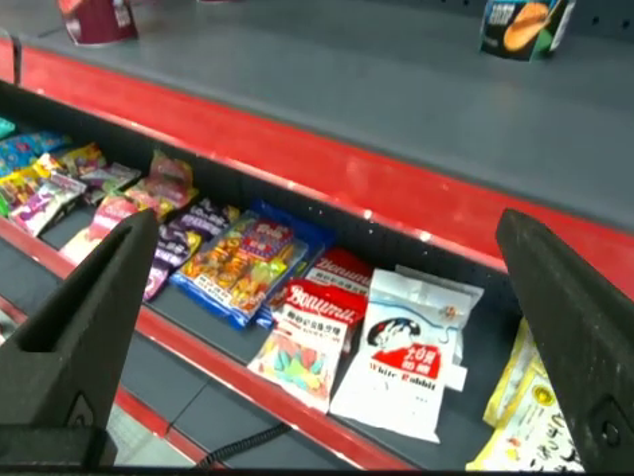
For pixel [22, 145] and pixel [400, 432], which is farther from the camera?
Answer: pixel [22, 145]
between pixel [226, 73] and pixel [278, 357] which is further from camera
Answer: pixel [278, 357]
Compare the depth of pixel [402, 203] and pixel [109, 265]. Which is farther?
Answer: pixel [402, 203]
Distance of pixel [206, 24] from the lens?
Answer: 46.2 cm
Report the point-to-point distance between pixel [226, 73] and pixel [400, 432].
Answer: 46.0 cm
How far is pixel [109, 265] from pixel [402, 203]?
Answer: 20.3 cm
